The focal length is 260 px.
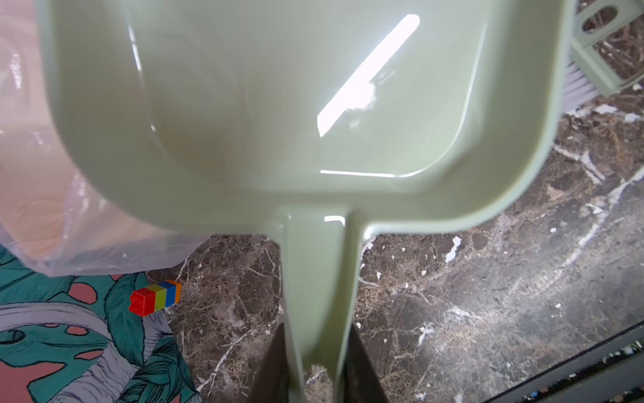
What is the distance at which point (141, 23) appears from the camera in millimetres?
62

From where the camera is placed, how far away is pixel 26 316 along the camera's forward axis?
15.74 inches

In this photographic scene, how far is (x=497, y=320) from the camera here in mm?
300

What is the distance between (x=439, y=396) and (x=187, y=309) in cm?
41.4

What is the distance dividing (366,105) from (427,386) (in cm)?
36.4

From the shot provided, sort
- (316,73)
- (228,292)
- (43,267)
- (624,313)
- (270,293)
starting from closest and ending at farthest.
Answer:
(316,73) → (43,267) → (624,313) → (270,293) → (228,292)

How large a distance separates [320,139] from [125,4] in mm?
57

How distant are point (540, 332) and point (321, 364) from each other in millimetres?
324

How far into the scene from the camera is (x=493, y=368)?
0.303 meters

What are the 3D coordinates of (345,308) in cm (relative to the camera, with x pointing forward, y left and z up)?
(7.2, -0.6, -2.7)

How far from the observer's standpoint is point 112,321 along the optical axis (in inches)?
19.01

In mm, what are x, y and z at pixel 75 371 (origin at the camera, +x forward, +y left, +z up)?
(409, 384, -246)

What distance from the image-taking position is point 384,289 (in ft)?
1.132

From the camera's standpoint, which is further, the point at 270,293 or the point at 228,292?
the point at 228,292

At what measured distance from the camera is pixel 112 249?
0.551 ft

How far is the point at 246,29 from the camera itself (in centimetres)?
6.4

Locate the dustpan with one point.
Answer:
(273, 83)

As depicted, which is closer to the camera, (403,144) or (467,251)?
(403,144)
